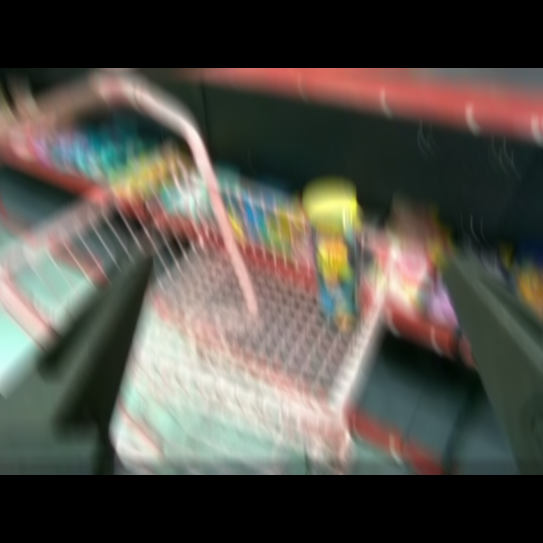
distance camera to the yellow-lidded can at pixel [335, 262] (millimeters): 500
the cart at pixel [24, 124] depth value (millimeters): 522
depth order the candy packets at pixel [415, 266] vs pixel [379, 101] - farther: candy packets at pixel [415, 266]
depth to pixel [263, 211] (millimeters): 946
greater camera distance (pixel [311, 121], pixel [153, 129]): pixel [153, 129]
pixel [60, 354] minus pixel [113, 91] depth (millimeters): -574
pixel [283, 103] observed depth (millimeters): 937
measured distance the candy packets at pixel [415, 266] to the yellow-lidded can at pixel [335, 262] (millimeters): 343
